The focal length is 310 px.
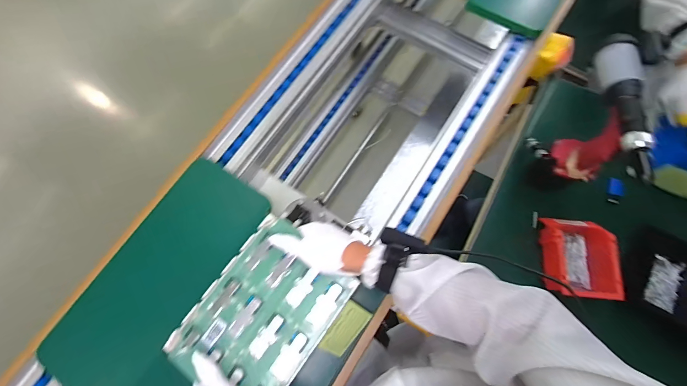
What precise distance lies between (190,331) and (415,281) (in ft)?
1.079

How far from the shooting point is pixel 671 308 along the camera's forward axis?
0.611 m

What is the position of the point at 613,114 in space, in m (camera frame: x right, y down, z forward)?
(0.434, -0.125, 0.503)

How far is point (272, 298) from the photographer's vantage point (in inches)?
18.10

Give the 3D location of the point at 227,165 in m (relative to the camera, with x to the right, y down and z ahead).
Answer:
(-0.265, -0.063, 0.720)

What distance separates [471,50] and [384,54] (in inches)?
15.76

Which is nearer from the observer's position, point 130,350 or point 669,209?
point 130,350

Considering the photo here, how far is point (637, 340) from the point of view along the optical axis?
0.574m

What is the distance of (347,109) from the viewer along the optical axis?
3.927ft

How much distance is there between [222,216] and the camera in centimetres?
68.2

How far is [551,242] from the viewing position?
60.6cm

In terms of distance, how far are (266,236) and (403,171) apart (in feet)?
2.360

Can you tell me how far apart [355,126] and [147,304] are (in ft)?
3.728

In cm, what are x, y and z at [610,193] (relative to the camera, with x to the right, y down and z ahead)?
(57.9, 0.1, 68.1)

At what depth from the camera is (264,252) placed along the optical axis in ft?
1.585

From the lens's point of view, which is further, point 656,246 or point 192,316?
point 656,246

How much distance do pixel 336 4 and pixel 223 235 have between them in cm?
67.6

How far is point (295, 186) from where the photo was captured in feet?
3.605

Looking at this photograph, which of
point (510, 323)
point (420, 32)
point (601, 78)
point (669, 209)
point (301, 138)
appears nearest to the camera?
point (510, 323)

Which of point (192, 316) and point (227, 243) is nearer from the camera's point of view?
point (192, 316)

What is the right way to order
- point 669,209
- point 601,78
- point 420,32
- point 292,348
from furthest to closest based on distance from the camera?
point 420,32 > point 669,209 > point 601,78 > point 292,348

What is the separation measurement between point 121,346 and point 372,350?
0.488 meters

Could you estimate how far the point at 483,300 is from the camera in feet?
1.199
